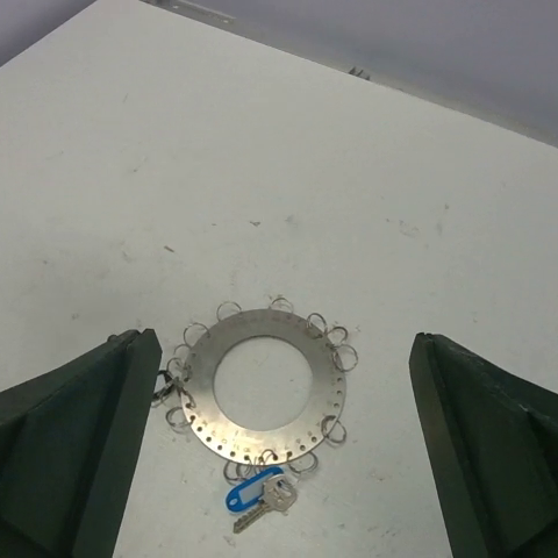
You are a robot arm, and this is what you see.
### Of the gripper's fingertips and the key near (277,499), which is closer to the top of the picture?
The gripper's fingertips are closer to the top edge than the key near (277,499).

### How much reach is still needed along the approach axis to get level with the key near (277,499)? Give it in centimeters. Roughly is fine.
It's 3 centimeters.

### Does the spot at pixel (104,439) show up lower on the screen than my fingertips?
Yes.

